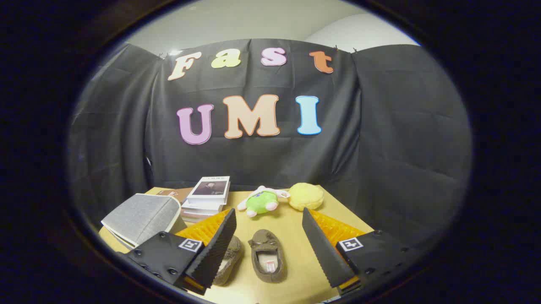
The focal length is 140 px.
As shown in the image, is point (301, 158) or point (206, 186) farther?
point (301, 158)

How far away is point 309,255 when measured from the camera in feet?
0.978

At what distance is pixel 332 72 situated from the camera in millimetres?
867

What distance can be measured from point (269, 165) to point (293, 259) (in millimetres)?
729

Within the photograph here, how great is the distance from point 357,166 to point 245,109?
1024mm

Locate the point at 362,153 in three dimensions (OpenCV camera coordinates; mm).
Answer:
(719, -38, 961)

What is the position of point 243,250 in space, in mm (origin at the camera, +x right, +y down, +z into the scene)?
(-94, 327, 328)

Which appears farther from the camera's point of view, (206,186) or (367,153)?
(367,153)

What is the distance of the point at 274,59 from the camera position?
79.7 centimetres

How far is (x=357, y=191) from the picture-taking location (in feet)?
3.379

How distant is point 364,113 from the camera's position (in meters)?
0.899

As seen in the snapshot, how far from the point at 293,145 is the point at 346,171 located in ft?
1.724

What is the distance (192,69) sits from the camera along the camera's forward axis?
2.499ft

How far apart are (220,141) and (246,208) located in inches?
21.99

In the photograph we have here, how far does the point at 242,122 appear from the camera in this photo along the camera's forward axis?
0.892m

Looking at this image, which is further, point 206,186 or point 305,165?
point 305,165

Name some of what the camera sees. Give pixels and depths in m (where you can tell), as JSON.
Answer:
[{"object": "grey fabric storage box", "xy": [141, 217]}, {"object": "wooden table", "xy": [338, 213], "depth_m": 0.522}, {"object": "yellow round plush", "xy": [306, 196], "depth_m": 0.569}]

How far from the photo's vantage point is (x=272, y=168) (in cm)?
96.4
